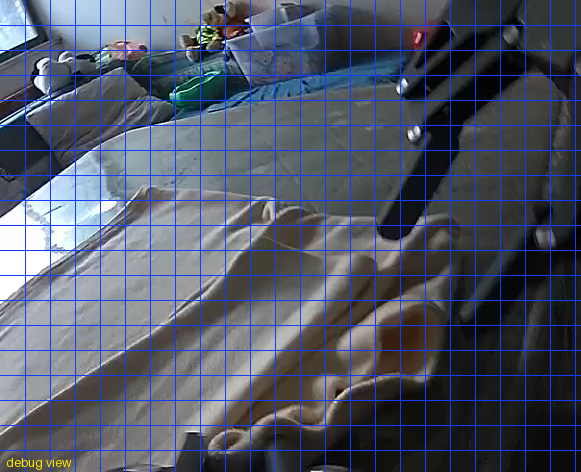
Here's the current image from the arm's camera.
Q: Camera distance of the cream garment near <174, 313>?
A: I'd say 264 millimetres.
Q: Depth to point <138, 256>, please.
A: I'd estimate 376 millimetres.
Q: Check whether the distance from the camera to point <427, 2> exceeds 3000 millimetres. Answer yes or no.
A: no
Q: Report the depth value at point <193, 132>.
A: Somewhere near 659 millimetres.
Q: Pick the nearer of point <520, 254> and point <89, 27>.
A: It looks like point <520, 254> is nearer.
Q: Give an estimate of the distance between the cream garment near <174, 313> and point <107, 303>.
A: Around 87 millimetres, point to point.
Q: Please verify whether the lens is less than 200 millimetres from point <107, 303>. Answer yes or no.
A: no
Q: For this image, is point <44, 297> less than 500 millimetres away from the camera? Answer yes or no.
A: yes
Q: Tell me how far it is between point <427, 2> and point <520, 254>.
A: Estimated: 2081 millimetres.
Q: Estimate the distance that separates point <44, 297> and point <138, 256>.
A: approx 80 millimetres
